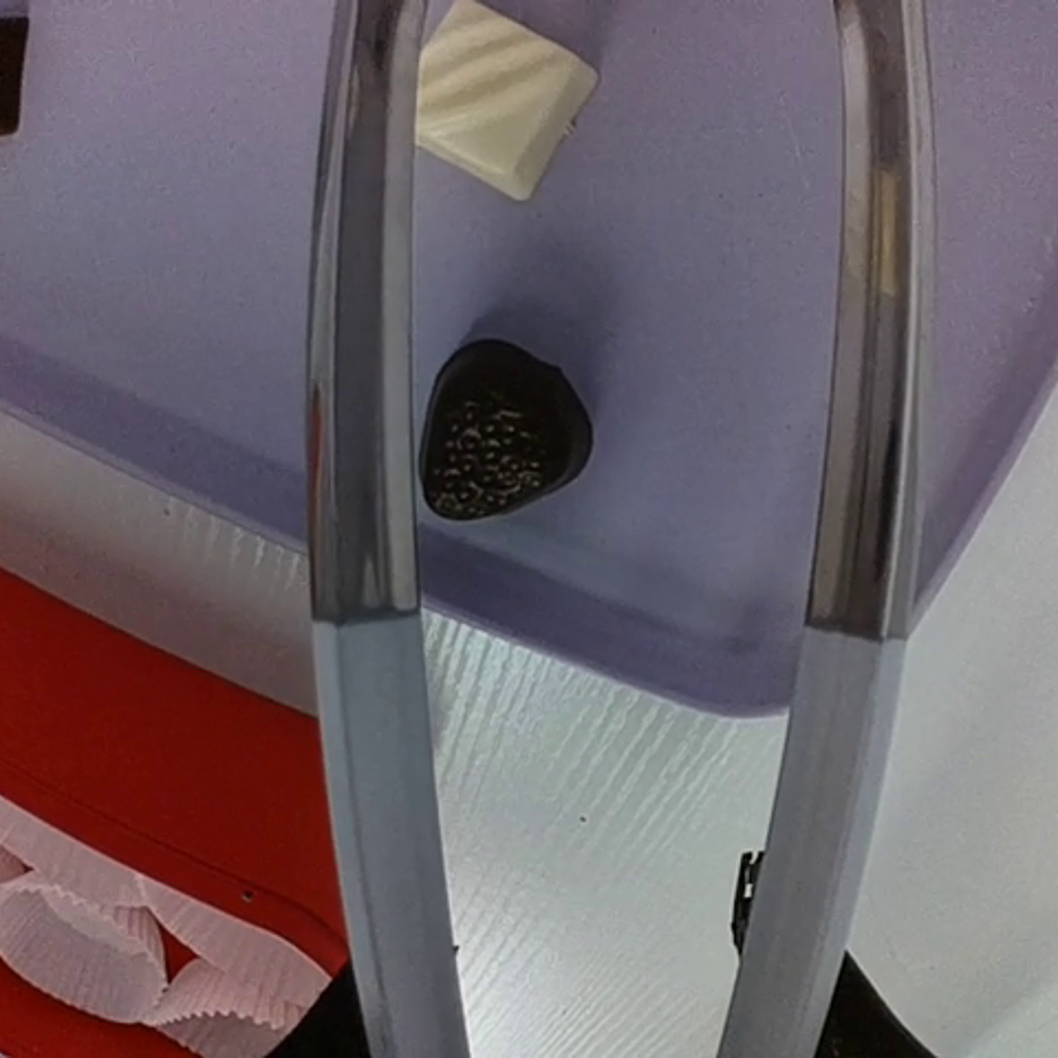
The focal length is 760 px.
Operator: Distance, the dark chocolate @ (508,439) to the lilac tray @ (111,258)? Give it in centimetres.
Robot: 9.4
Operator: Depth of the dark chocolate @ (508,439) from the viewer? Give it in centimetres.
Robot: 12.3
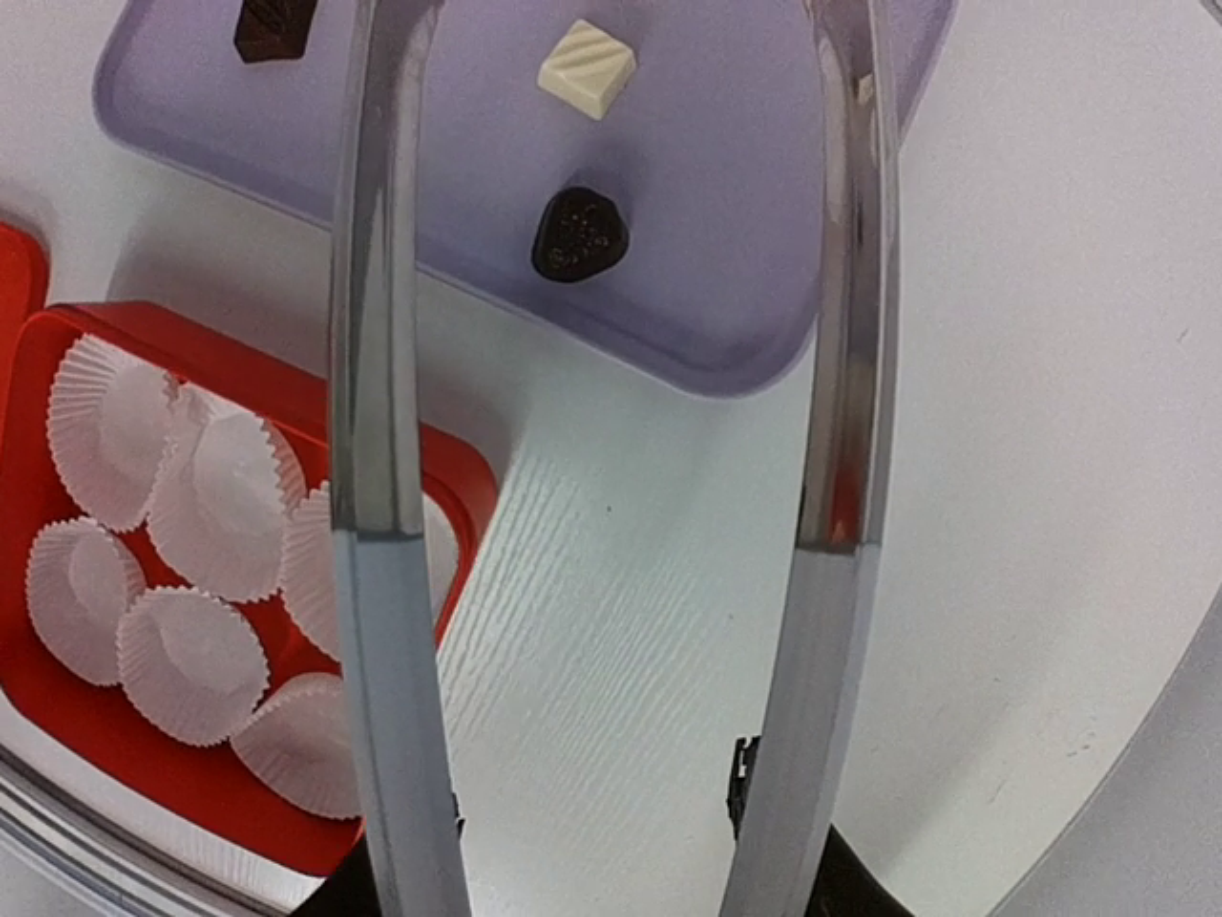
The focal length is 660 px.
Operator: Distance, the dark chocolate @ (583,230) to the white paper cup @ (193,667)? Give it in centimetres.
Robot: 24.7
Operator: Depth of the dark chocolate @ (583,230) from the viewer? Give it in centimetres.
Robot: 20.3
